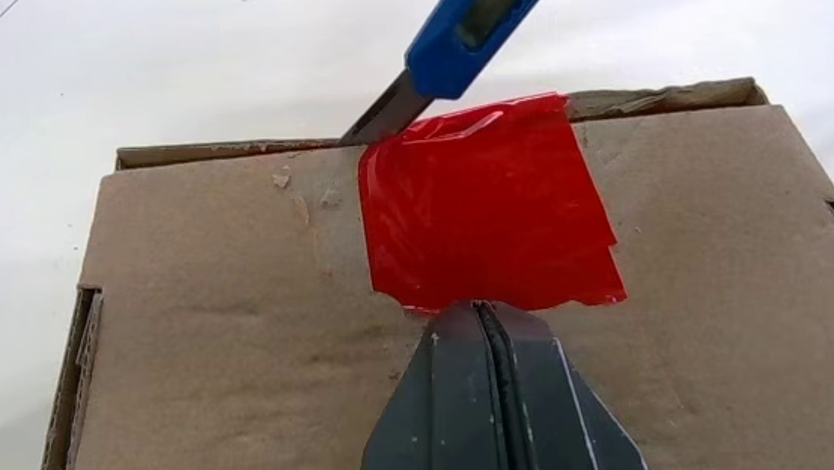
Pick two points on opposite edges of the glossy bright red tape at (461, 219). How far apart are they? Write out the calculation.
True span: about 4.5 cm
Edge pixels: (366, 236), (598, 195)
Apparent span = sqrt((598 - 366)^2 + (236 - 195)^2) = 236 px
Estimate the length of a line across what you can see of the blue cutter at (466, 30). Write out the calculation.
True span: about 1.5 cm
Edge pixels: (436, 6), (494, 52)
Apparent span = sqrt((494 - 436)^2 + (52 - 6)^2) = 74 px
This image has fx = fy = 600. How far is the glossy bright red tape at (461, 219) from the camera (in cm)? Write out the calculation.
Depth = focal length * true span / apparent span = 600 * 4.5 / 236 = 11.4 cm
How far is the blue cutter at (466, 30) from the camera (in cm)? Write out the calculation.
Depth = focal length * true span / apparent span = 600 * 1.5 / 74 = 12.2 cm
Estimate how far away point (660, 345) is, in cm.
10.0
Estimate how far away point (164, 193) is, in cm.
11.9
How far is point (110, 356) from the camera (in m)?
0.10
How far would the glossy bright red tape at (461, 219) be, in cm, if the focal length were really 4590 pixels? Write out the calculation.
Depth = focal length * true span / apparent span = 4590 * 4.5 / 236 = 87.5 cm
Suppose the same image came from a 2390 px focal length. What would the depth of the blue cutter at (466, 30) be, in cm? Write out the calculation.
Depth = focal length * true span / apparent span = 2390 * 1.5 / 74 = 48.4 cm
